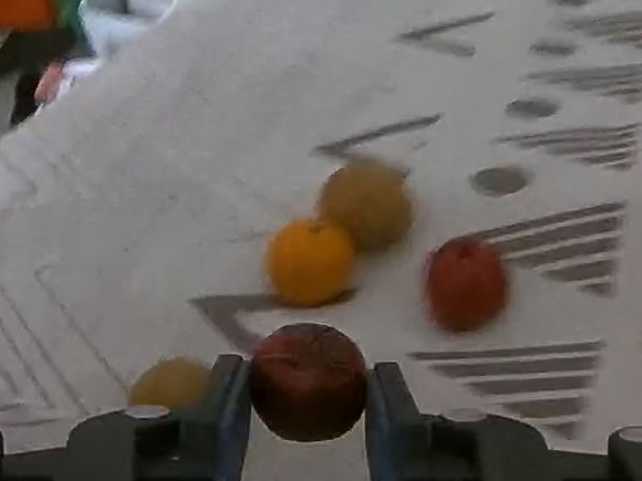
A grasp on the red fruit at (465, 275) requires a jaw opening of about 22 mm.
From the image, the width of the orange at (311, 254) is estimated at 25 mm.
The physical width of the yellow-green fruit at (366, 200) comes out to 28 mm.
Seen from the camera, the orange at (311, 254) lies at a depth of 233 mm.
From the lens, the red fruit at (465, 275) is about 216 mm away.
